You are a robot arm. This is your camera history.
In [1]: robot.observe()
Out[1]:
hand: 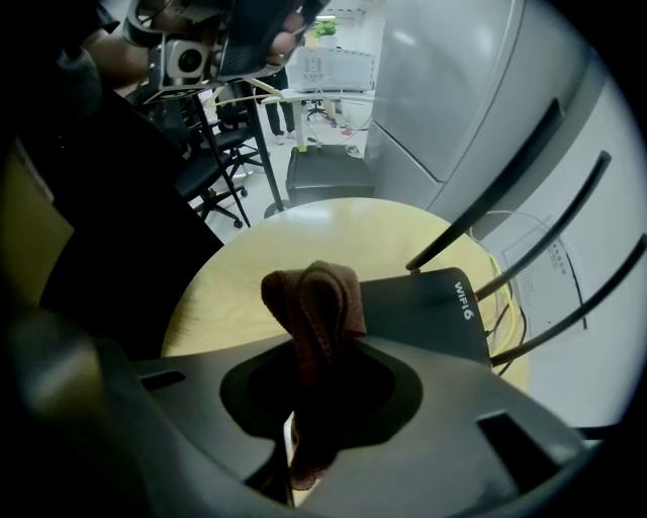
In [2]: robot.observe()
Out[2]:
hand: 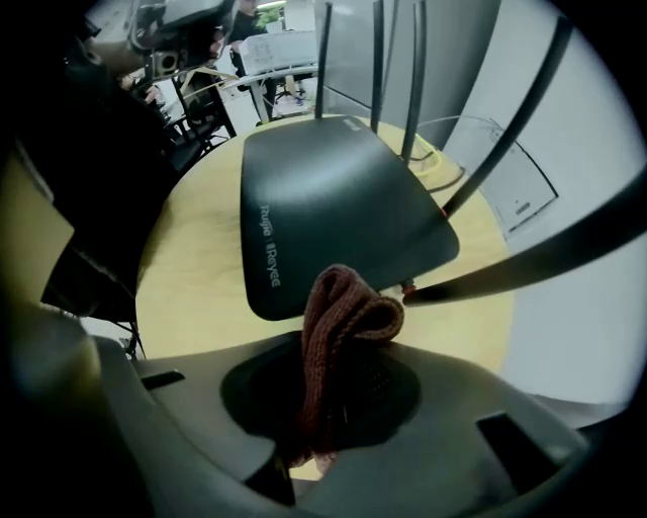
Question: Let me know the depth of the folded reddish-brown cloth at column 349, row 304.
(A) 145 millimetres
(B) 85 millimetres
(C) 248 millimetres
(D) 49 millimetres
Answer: B

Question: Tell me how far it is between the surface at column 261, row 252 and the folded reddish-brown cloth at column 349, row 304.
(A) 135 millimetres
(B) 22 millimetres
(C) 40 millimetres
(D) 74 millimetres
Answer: D

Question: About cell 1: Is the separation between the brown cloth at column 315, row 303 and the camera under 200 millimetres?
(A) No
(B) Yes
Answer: B

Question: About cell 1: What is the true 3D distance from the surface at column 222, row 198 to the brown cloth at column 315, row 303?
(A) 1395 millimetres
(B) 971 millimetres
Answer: A

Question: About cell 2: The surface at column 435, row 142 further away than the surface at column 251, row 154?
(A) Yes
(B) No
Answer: A

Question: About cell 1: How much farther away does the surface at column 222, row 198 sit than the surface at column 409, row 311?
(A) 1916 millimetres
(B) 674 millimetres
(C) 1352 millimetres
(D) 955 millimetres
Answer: D

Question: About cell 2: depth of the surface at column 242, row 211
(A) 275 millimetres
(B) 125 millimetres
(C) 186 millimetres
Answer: B

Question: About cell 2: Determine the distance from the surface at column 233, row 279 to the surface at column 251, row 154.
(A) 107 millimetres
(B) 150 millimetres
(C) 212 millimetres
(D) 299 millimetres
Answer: B

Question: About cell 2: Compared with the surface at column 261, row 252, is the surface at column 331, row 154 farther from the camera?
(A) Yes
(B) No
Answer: A

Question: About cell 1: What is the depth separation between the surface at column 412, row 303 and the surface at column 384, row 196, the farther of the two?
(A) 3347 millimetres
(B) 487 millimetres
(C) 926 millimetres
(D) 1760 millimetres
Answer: B

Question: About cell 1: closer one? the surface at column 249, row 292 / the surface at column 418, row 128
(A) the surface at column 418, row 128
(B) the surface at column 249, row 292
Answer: B

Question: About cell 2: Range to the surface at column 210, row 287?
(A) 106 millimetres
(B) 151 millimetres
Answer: B

